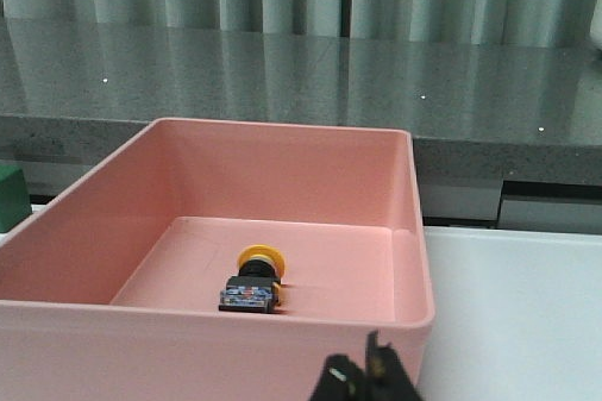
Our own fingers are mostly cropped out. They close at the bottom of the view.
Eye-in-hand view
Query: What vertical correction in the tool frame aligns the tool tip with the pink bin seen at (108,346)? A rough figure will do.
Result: Go 3 inches down.
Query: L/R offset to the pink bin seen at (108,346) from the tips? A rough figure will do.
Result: 5 inches left, roughly.
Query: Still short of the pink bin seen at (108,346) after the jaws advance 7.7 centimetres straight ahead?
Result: yes
